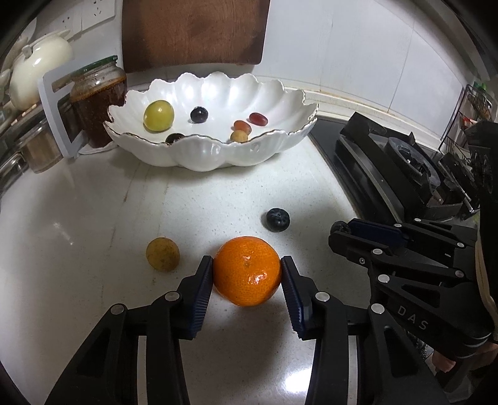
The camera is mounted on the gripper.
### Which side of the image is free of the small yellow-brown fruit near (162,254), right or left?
right

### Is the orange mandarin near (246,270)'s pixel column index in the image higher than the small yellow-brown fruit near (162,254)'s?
yes

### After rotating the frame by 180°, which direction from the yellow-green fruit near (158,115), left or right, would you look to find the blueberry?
left

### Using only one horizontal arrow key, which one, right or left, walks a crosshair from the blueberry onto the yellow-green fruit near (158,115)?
left

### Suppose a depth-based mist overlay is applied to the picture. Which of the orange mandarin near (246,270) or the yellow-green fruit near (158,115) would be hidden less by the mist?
the orange mandarin

